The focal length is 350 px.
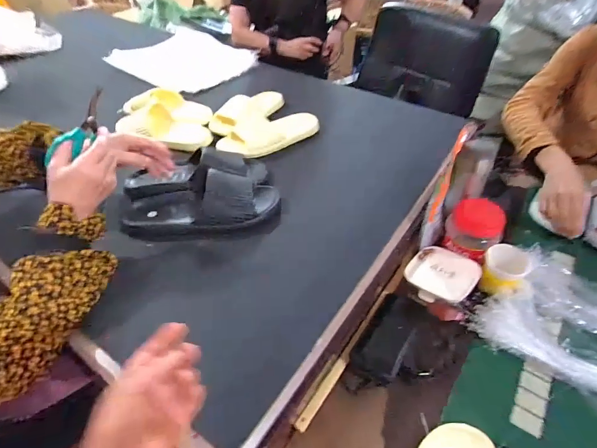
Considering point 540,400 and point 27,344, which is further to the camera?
point 540,400

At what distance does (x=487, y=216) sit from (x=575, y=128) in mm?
559

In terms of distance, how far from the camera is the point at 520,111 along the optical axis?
83.1 cm

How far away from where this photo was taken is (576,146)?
914mm

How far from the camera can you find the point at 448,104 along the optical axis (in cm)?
120.0

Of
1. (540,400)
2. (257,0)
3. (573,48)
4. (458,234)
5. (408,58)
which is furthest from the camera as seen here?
(257,0)

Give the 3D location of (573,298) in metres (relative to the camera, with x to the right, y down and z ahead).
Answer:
(0.517, 0.139, 0.627)

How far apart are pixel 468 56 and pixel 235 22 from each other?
2.929 feet

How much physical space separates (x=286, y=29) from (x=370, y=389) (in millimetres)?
1412

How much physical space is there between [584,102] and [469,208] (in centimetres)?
56.0

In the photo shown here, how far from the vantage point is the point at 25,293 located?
0.466 meters

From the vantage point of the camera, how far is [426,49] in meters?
1.197

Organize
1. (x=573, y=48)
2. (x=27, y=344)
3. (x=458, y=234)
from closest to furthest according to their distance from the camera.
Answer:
(x=27, y=344), (x=458, y=234), (x=573, y=48)

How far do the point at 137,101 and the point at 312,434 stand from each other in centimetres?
87.9

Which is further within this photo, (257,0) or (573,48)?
(257,0)

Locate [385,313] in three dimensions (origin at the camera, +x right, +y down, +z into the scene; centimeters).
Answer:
(15.5, 15.8, 61.0)

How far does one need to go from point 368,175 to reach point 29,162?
681mm

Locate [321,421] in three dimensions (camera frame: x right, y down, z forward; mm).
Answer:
(33, 276, 487)

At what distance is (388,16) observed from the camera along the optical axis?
127.8 centimetres

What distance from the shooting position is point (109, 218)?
2.299 ft

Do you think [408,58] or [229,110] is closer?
[229,110]

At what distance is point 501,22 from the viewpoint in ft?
6.329

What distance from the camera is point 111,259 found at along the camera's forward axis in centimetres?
54.7
